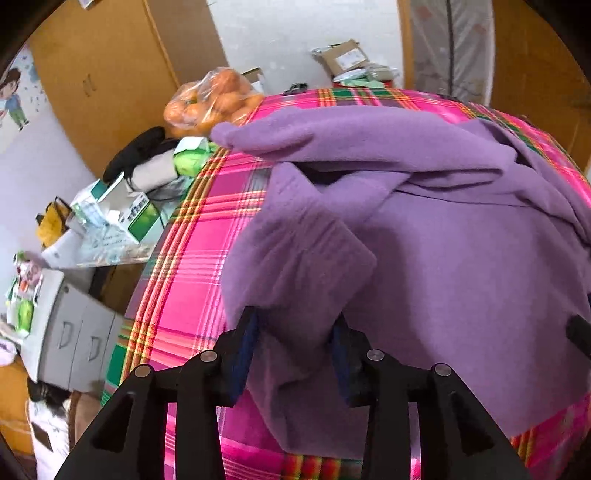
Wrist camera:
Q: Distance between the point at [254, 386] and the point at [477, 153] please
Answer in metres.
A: around 0.235m
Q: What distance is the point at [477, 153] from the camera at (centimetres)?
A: around 13.2cm
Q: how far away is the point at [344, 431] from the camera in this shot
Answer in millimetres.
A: around 90mm
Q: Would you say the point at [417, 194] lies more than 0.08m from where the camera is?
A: yes
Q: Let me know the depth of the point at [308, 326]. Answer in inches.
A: around 4.1in
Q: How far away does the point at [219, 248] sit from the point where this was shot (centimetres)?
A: around 17.8cm
